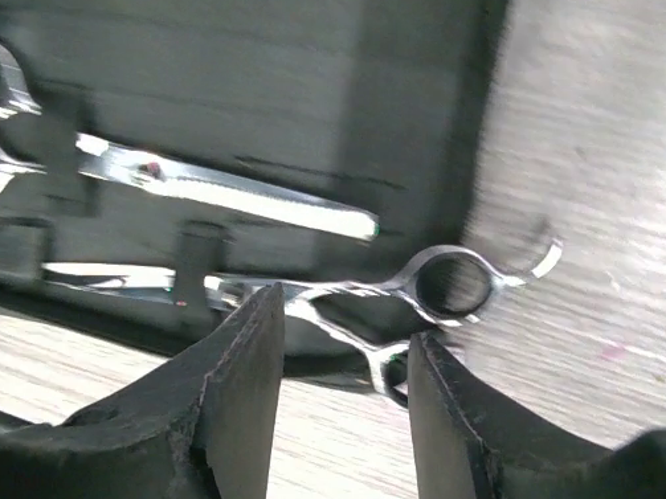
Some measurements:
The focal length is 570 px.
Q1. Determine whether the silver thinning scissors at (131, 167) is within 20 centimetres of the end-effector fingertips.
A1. Yes.

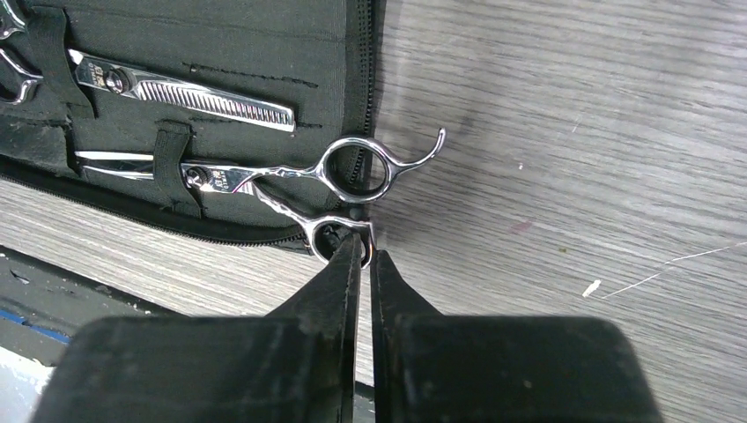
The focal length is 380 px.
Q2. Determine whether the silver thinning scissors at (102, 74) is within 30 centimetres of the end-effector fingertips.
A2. Yes.

